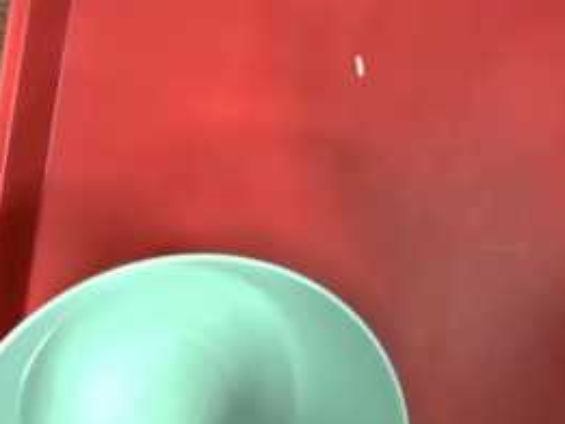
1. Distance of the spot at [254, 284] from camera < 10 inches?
yes
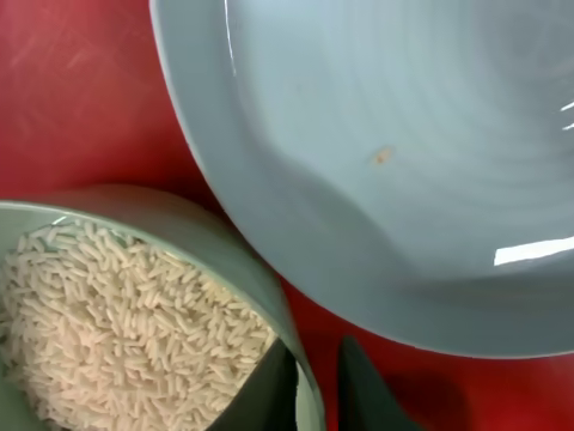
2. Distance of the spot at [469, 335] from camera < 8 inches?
yes
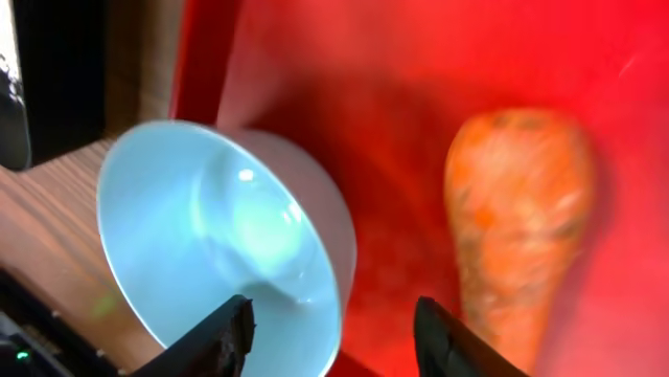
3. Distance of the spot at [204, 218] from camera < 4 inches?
no
